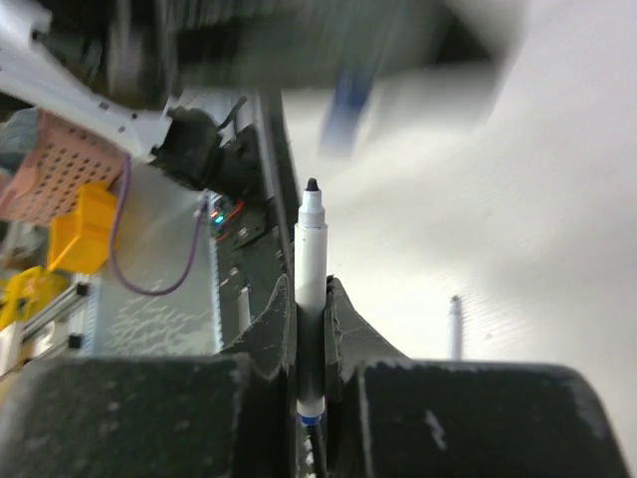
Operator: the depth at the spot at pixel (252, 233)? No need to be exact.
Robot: It's 51 centimeters away.
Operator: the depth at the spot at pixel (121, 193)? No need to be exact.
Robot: It's 82 centimeters away.
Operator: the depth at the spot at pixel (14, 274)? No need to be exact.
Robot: It's 356 centimeters away.
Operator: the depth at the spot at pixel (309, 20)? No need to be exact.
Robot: It's 8 centimeters away.
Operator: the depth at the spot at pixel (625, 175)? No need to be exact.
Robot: It's 28 centimeters away.
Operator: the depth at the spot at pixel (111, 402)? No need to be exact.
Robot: It's 3 centimeters away.
